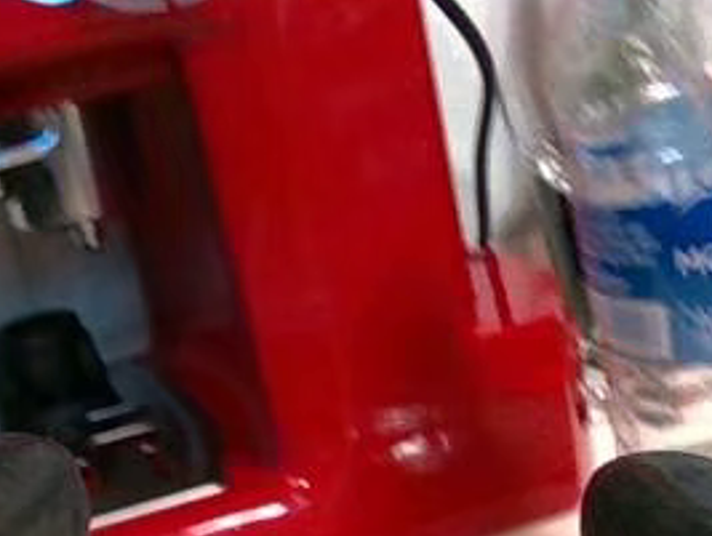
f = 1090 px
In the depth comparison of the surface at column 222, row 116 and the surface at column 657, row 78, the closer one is the surface at column 657, row 78.
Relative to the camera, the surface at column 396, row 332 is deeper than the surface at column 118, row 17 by 2 in.
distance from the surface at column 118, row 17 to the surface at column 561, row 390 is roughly 8 in
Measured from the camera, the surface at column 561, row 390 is 15 in away.
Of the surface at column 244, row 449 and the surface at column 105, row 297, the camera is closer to the surface at column 244, row 449.
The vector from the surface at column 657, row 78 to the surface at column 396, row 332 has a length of 6 in.
